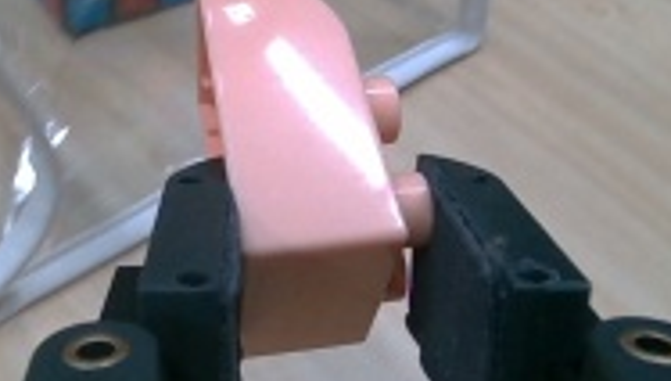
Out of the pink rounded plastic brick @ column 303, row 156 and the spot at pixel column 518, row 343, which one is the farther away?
the pink rounded plastic brick @ column 303, row 156
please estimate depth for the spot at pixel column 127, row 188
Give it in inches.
roughly 9.2 in
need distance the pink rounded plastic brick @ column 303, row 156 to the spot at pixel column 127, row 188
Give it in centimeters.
roughly 14.7 cm
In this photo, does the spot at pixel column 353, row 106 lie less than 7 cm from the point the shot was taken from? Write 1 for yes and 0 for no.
0
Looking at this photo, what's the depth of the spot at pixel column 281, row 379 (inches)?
roughly 7.9 in
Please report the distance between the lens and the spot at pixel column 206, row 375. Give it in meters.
roughly 0.072 m
